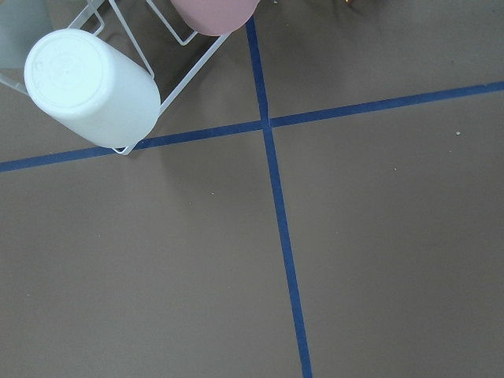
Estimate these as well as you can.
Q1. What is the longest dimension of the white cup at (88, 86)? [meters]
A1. 0.095 m

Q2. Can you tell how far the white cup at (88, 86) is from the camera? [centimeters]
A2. 22.0 cm

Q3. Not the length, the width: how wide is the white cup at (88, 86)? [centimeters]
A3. 5.8 cm

